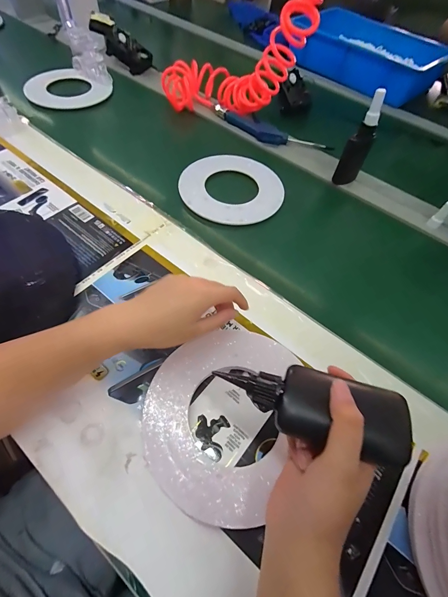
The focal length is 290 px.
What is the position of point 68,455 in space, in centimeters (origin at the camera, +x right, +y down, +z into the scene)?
(-15.8, 15.9, 29.5)

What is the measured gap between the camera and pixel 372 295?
617 mm

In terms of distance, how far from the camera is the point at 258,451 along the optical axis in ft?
1.03

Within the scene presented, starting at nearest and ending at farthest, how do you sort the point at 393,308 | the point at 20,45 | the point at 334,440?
the point at 334,440 → the point at 393,308 → the point at 20,45

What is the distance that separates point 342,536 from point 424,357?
499 millimetres

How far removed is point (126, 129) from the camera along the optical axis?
0.71 metres

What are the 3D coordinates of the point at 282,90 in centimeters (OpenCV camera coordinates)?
(14.3, -50.7, 71.2)

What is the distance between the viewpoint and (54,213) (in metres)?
0.48

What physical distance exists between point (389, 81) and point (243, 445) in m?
0.93

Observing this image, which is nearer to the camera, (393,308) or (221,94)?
(393,308)

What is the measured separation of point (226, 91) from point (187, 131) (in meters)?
0.12

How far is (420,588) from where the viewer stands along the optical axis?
265 mm

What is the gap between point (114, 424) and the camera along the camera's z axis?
31.7 cm

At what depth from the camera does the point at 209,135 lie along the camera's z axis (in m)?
0.69

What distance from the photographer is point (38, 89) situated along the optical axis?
68.5 centimetres

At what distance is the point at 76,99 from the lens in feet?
2.25

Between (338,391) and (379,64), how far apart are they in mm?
928

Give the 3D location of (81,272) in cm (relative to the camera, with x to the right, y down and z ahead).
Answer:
(-20.6, -3.8, 42.2)

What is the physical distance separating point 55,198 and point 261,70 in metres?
0.49

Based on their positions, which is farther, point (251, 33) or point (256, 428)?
point (251, 33)

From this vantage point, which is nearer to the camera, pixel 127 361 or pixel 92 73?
pixel 127 361

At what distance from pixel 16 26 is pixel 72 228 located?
94.0cm

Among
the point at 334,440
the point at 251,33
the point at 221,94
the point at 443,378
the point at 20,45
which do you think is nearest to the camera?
the point at 334,440
